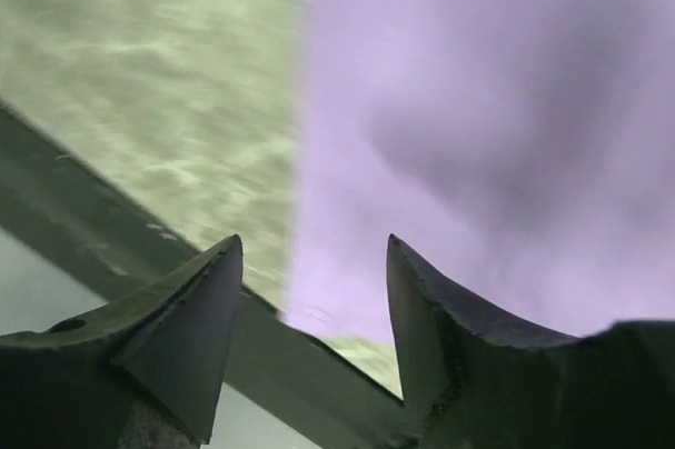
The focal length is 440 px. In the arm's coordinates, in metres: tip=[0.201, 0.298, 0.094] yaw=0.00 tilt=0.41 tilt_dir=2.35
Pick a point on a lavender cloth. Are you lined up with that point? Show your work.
Lavender cloth: pixel (488, 109)
Spot straight below the gripper: (367, 142)
Gap right in the image ≈ 0.053 m
Gap up in the image ≈ 0.024 m
Image right, in the arm's axes = (cos(yaw), sin(yaw)) = (cos(0.00), sin(0.00)) = (1.000, 0.000)
Image up, in the arm's axes = (-sin(yaw), cos(yaw)) = (0.000, 1.000)
Move = gap right * image right + gap up * image up = 0.053 * (1.000, 0.000) + 0.024 * (0.000, 1.000) = (0.053, 0.024) m
Target = tip + move = (0.201, 0.298) + (0.053, 0.024) = (0.254, 0.322) m
Length of the move = sqrt(0.053^2 + 0.024^2) = 0.058 m
Lined up (within 0.02 m)? 0.058 >= 0.02, so no
